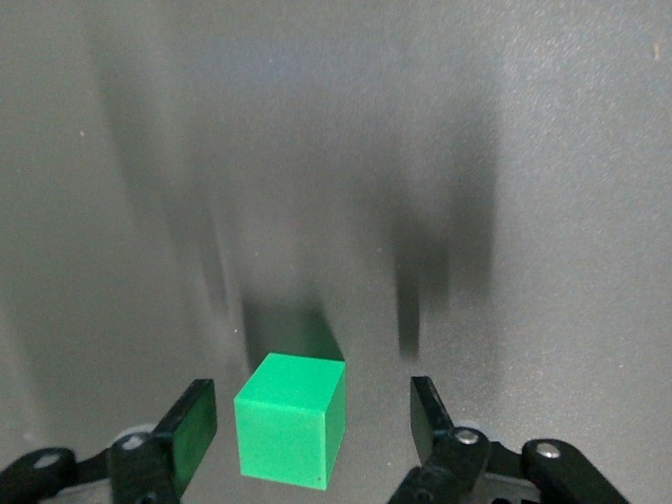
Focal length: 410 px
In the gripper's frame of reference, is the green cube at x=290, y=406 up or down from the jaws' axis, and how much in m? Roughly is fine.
up by 0.01

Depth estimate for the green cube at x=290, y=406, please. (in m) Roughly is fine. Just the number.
0.14

